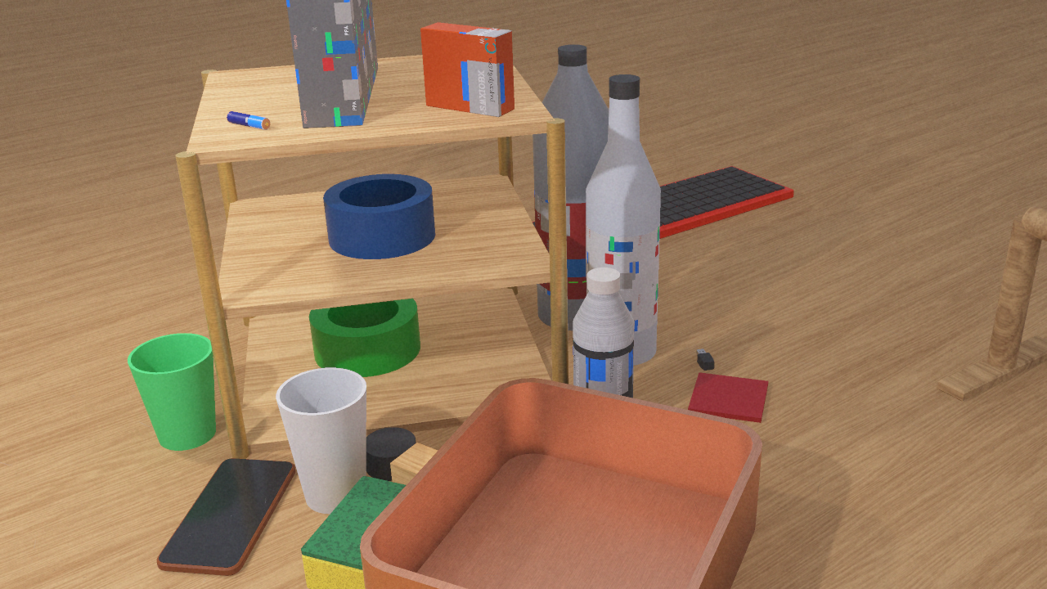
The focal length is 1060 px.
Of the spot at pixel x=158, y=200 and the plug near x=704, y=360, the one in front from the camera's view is the plug near x=704, y=360.
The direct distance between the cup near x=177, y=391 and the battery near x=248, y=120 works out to 0.26 m.
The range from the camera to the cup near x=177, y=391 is 0.97 m.
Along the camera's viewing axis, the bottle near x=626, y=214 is 1.05 m out.
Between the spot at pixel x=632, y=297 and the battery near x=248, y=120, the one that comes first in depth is the battery near x=248, y=120.
